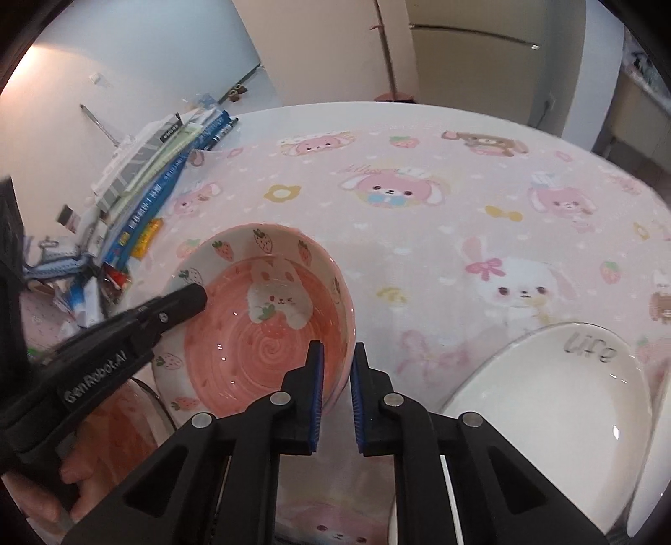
Input: Is it more than 4000mm from the camera to the spot at column 223, row 84? Return a boolean.
Output: False
Input: How far off is the spot at column 411, row 268 from whoever took this picture in mm?
Output: 173
Input: I wonder if the spot at column 438, row 390 is further away from the camera than the spot at column 325, row 246. Return a boolean.
Output: False
Input: Depth to the spot at column 531, row 149, please. [mm]
Output: 193
Input: distance from camera to the spot at column 263, row 148 in mm?
Output: 280
Input: Checking: how far is the spot at column 271, row 217 from my camera right now in mm?
Output: 224
